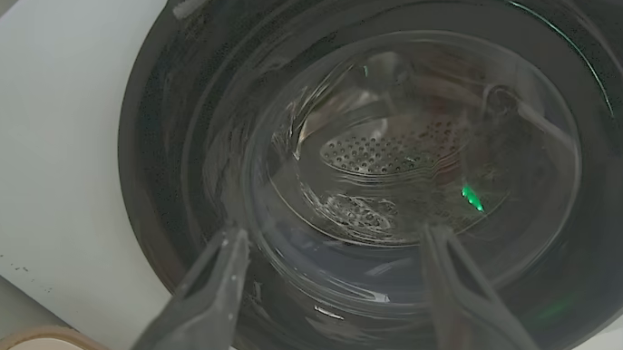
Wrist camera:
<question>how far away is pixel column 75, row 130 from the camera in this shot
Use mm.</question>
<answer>416</answer>
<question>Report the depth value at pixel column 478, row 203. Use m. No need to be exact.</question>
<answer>0.46</answer>
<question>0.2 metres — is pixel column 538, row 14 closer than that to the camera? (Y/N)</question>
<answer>N</answer>
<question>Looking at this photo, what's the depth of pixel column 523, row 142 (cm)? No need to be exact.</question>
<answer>40</answer>
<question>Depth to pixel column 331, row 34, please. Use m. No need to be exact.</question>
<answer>0.34</answer>
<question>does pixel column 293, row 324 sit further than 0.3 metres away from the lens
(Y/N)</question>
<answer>Y</answer>
